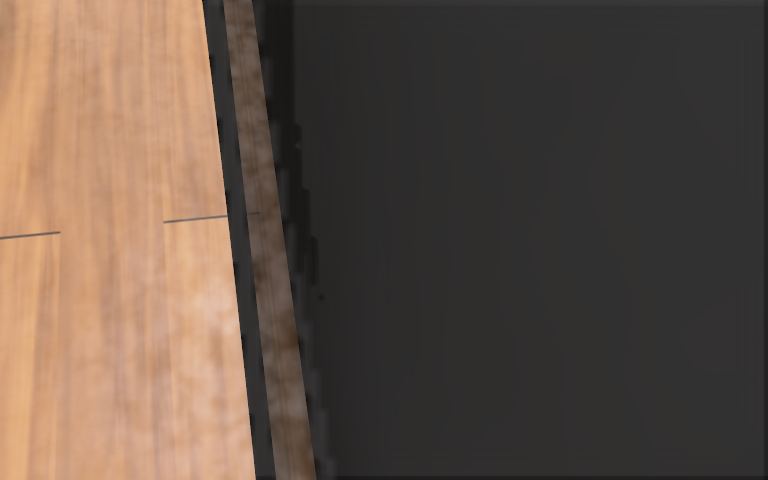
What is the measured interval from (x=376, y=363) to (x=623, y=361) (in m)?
0.201

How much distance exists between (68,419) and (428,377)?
742 mm

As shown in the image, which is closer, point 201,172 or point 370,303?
point 370,303

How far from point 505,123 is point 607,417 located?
0.056 m

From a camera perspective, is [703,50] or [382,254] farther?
[382,254]

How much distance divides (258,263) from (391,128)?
731mm

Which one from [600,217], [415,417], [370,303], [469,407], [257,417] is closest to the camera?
[257,417]

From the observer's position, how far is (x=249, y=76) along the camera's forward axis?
1048 millimetres

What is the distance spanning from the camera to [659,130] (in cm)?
7.5

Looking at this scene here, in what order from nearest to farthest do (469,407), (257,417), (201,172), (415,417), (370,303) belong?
(257,417) → (469,407) → (415,417) → (370,303) → (201,172)

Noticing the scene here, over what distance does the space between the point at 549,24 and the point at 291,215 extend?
2.090ft

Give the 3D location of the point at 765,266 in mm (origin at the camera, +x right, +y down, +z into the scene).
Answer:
(38, 3, 62)

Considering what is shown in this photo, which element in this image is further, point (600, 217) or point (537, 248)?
point (537, 248)

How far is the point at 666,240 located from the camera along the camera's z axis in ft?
0.251

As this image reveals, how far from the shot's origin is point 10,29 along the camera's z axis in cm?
101.8

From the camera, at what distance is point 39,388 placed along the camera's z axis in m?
0.796

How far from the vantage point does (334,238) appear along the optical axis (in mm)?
376

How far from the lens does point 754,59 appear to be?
6.1 centimetres

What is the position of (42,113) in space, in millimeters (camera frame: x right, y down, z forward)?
(-525, -194, 962)

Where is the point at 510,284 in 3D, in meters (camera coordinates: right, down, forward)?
(0.025, 0.009, 0.124)

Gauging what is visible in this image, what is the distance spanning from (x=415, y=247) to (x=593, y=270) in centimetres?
10.2

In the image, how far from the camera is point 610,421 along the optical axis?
3.68 inches

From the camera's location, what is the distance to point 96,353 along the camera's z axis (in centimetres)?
82.4
